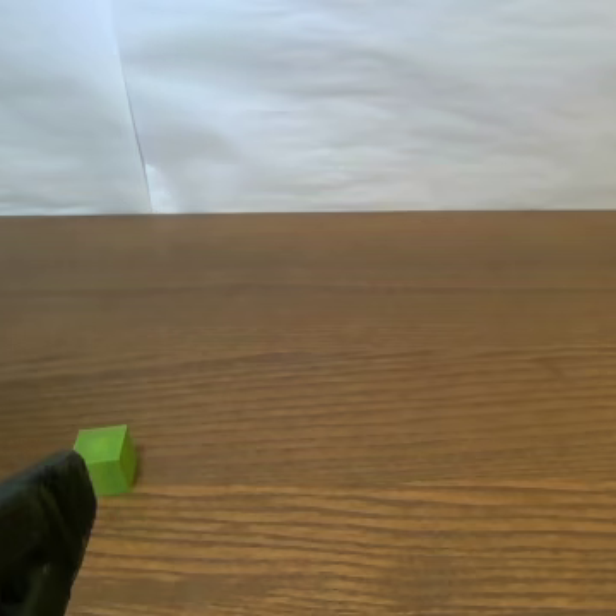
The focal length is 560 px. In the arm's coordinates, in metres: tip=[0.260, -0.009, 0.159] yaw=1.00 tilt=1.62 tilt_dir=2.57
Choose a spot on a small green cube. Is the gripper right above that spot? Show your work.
Small green cube: pixel (105, 445)
Where the gripper would land: below the picture
Offset right in the picture ≈ -0.153 m
Offset up in the picture ≈ 0.140 m
Picture right, in the arm's axes = (cos(yaw), sin(yaw)) = (cos(1.00), sin(1.00)) = (0.540, 0.841)
Picture up, in the arm's axes = (-sin(yaw), cos(yaw)) = (-0.841, 0.540)
Move = offset right × picture right + offset up × picture up = -0.153 × (0.540, 0.841) + 0.140 × (-0.841, 0.540) = (-0.200, -0.053) m
Target = tip + move = (0.260, -0.009) + (-0.200, -0.053) = (0.060, -0.062) m
Distance to move = √((-0.200)² + (-0.053)²) = 0.207 m
Lined up (within 0.02 m)? 0.207 ≥ 0.02, so no
